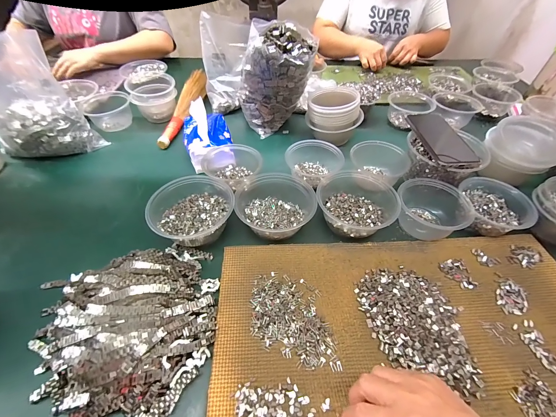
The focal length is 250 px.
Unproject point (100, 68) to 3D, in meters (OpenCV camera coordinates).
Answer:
(-0.585, -0.459, 0.831)

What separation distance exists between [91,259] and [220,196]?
230 mm

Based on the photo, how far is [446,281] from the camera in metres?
0.379

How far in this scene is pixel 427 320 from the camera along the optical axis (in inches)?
12.72

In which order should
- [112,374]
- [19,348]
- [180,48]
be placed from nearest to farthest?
[112,374] < [19,348] < [180,48]

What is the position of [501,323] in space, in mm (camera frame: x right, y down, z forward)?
(300, 153, 338)

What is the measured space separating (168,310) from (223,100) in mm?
574

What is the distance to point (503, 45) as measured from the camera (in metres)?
1.030

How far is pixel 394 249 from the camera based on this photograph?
41.9 centimetres

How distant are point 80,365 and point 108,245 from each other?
20.9 cm

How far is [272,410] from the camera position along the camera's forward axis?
27.3 centimetres

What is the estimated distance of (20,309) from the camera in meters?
0.347

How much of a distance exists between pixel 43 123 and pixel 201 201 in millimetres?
373

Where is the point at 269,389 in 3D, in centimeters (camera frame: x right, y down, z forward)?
(-0.9, 20.5, 28.7)

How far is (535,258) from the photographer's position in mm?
400

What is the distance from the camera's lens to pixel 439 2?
0.891 m

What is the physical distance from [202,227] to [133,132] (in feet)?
1.313

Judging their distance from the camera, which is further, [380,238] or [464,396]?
[380,238]

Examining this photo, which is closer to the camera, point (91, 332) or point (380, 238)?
point (91, 332)

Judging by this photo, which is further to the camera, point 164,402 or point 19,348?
point 19,348

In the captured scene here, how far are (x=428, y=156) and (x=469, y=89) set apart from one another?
0.406 meters

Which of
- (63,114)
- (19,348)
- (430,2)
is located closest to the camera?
(19,348)

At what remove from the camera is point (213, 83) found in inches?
27.10
